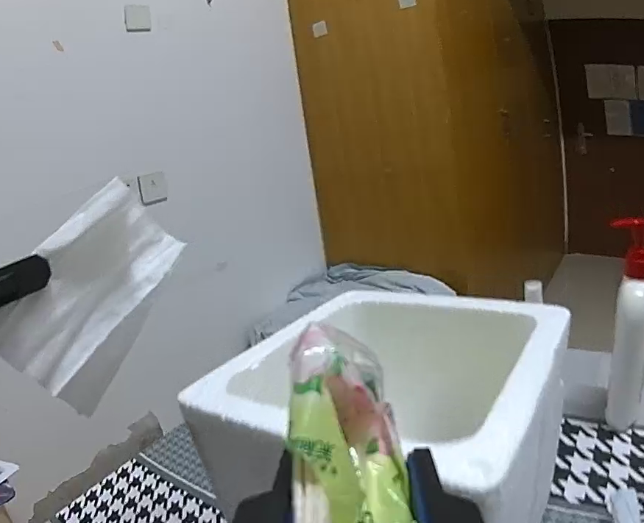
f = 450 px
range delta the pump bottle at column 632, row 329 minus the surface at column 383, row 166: -49.6 inches.
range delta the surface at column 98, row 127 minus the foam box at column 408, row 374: 29.3 inches.
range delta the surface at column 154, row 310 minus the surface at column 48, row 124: 10.6 inches.
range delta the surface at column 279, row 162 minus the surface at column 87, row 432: 23.1 inches.
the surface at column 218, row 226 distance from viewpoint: 55.3 inches.
